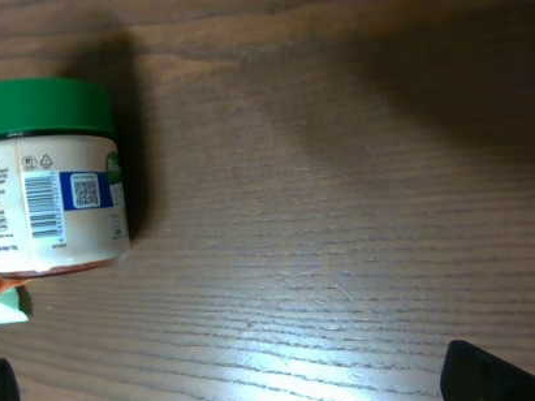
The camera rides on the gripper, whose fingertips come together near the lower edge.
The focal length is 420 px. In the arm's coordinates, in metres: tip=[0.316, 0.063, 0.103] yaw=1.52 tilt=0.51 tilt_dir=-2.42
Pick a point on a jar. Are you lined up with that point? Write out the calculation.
Jar: pixel (44, 158)
Spot straight below the gripper: (307, 290)
Error right in the image ~ -0.102 m
Error up in the image ~ 0.060 m
Image right, in the arm's axes = (cos(yaw), sin(yaw)) = (cos(1.52), sin(1.52)) = (0.051, 0.999)
Image up, in the arm's axes = (-sin(yaw), cos(yaw)) = (-0.999, 0.051)
Move = error right * image right + error up * image up = -0.102 * (0.051, 0.999) + 0.060 * (-0.999, 0.051) = (-0.065, -0.099) m
New position = tip + move = (0.316, 0.063) + (-0.065, -0.099) = (0.251, -0.036) m
Distance to move = sqrt((-0.065)**2 + (-0.099)**2) = 0.118 m
Lined up (within 0.02 m)? 0.118 >= 0.02, so no
